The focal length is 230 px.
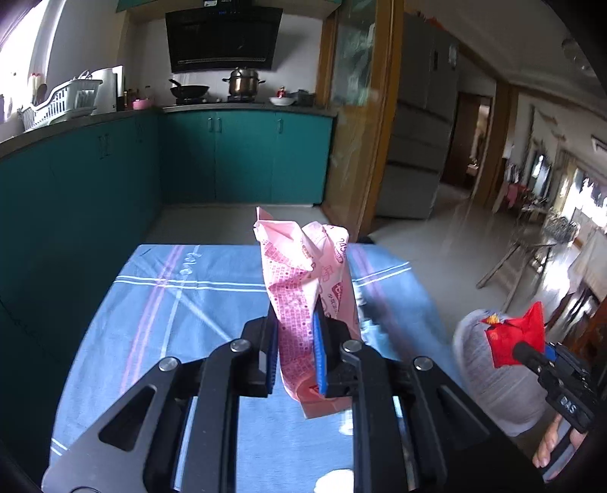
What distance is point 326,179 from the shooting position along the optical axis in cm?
178.3

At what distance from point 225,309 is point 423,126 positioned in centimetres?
190.6

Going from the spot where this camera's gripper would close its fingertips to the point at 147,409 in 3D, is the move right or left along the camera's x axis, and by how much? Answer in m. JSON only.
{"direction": "left", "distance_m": 0.044}

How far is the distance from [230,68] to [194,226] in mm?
1377

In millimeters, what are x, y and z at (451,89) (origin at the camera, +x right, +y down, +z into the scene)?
(1321, -1298, 1288)

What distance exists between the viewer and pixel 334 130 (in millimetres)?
1577

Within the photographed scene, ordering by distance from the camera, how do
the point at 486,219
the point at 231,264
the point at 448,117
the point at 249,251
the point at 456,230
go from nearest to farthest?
the point at 231,264
the point at 249,251
the point at 448,117
the point at 456,230
the point at 486,219

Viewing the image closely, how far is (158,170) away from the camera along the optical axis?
1.424m

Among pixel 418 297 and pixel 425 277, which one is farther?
pixel 425 277

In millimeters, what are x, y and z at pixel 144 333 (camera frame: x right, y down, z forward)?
(-197, 118, 246)

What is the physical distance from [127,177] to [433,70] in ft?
7.307

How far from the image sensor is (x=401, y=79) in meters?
1.241

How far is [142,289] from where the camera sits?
311mm

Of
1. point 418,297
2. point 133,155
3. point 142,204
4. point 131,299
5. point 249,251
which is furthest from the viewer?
point 142,204

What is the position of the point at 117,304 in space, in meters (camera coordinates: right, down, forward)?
(-0.269, 0.092, 0.273)

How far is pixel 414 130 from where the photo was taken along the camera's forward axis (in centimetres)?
147.8

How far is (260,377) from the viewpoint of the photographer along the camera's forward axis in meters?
0.067

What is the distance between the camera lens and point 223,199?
1703 millimetres

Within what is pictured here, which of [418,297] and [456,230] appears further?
[456,230]

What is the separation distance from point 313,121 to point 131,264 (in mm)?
1541

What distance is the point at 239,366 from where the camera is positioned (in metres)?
0.070

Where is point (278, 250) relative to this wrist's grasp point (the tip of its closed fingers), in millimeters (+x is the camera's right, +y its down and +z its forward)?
(-7, -32, -13)

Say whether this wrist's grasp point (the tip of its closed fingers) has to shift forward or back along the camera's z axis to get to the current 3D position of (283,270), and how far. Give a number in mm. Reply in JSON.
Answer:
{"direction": "back", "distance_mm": 21}

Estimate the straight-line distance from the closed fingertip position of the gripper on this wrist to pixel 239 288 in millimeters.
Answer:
234

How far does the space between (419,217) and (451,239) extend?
15.10 inches

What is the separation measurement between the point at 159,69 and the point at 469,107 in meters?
5.195

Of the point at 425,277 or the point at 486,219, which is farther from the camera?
the point at 486,219
